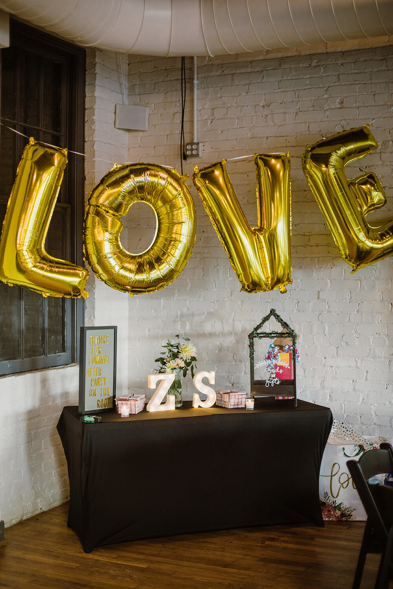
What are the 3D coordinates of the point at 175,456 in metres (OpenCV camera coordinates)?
(-0.11, 0.85, 2.77)

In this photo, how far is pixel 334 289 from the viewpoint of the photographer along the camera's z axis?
3.34 m

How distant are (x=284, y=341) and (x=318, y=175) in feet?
3.15

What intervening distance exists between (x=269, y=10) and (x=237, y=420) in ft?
7.04

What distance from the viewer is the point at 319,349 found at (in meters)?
3.37

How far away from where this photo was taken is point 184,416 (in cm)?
281

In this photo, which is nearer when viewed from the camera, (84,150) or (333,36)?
(333,36)

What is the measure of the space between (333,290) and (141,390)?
4.86 feet

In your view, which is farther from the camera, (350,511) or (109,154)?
(109,154)

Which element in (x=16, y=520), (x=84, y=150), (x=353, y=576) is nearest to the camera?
(x=353, y=576)

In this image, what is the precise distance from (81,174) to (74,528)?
2.19 metres

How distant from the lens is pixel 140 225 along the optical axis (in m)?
3.74

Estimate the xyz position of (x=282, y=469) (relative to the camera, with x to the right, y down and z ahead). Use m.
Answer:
(0.47, 0.96, 2.90)

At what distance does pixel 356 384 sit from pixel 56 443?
6.25ft

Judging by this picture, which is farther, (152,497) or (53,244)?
(53,244)

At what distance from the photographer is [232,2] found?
2.76 metres

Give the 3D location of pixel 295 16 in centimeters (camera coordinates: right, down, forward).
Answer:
(51, -143, 271)

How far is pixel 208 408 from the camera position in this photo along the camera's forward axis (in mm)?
3000

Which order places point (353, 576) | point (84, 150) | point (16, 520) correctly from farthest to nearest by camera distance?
point (84, 150) → point (16, 520) → point (353, 576)

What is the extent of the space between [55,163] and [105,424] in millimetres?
1330

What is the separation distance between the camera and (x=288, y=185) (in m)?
2.91

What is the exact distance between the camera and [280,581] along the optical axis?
2359 millimetres

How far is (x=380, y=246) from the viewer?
2.87m
